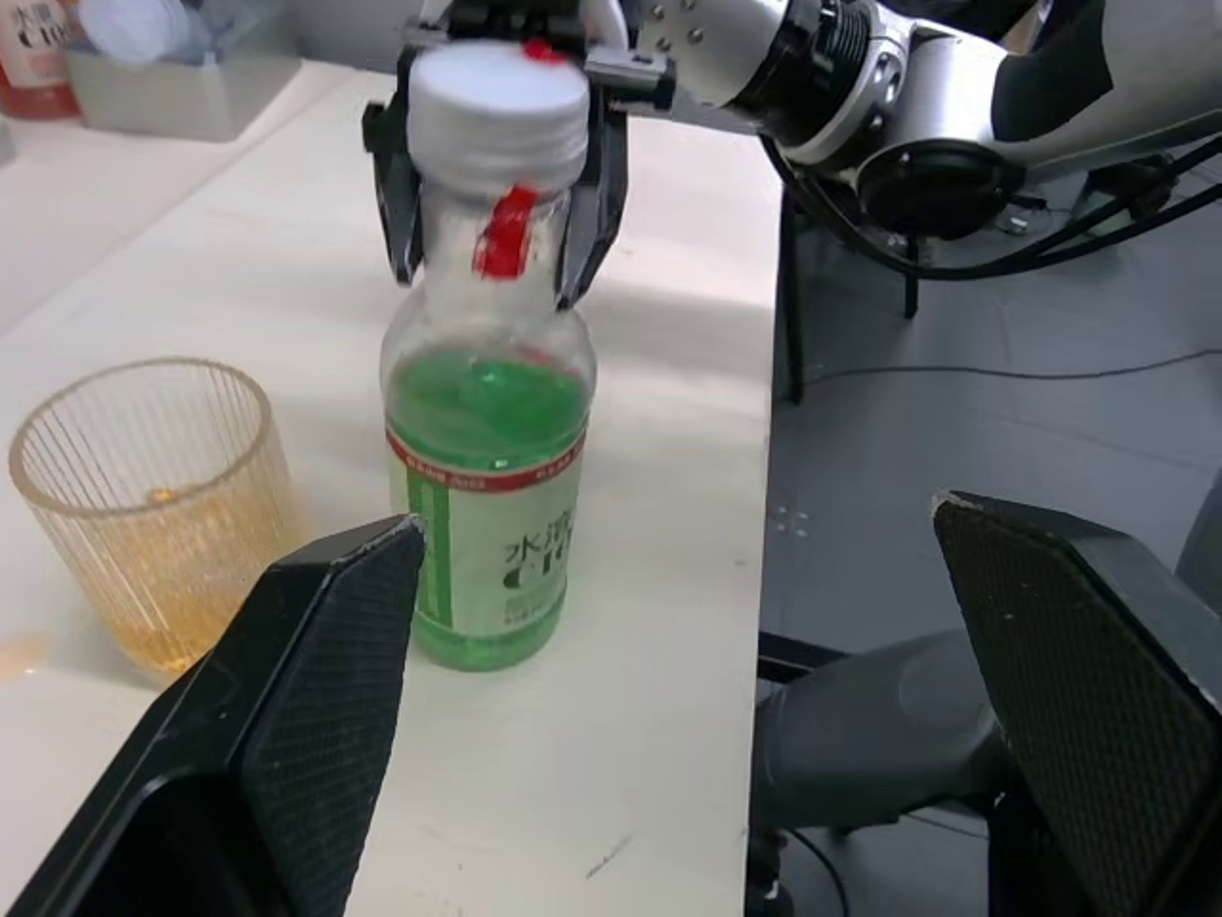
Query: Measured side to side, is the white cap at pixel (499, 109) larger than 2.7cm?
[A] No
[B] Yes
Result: [B]
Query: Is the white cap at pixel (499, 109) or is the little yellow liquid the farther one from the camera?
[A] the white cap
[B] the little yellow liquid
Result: [B]
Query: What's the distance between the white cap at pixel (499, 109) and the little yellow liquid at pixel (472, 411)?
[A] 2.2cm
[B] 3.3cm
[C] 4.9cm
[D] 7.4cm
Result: [D]
